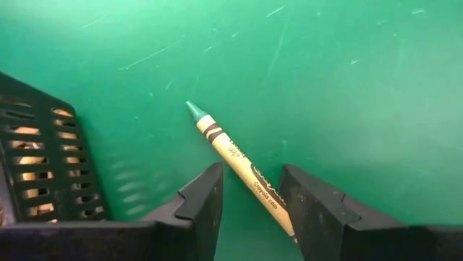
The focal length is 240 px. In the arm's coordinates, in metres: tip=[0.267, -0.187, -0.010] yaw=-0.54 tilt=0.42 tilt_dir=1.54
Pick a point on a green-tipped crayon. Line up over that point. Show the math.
Green-tipped crayon: pixel (231, 148)
Spot straight below the gripper: (255, 173)
Gap right in the image ≈ -0.011 m
Gap up in the image ≈ 0.012 m
Image right, in the arm's axes = (cos(yaw), sin(yaw)) = (cos(-0.54), sin(-0.54)) = (0.858, -0.514)
Image up, in the arm's axes = (-sin(yaw), cos(yaw)) = (0.514, 0.858)
Move = gap right × image right + gap up × image up = -0.011 × (0.858, -0.514) + 0.012 × (0.514, 0.858) = (-0.003, 0.016) m
New position = tip + move = (0.267, -0.187) + (-0.003, 0.016) = (0.264, -0.171) m
Distance to move = √((-0.003)² + 0.016²) = 0.016 m
Lined up to begin with (within 0.02 m)? 0.016 < 0.02, so yes
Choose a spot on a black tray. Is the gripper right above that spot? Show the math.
Black tray: pixel (43, 167)
Spot straight below the gripper: (255, 173)
Gap right in the image ≈ -0.089 m
Gap up in the image ≈ 0.004 m
Image right, in the arm's axes = (cos(yaw), sin(yaw)) = (cos(-0.54), sin(-0.54)) = (0.858, -0.514)
Image up, in the arm's axes = (-sin(yaw), cos(yaw)) = (0.514, 0.858)
Move = gap right × image right + gap up × image up = -0.089 × (0.858, -0.514) + 0.004 × (0.514, 0.858) = (-0.074, 0.049) m
New position = tip + move = (0.267, -0.187) + (-0.074, 0.049) = (0.193, -0.138) m
Distance to move = √((-0.074)² + 0.049²) = 0.089 m
Lined up (within 0.02 m)? 0.089 ≥ 0.02, so no
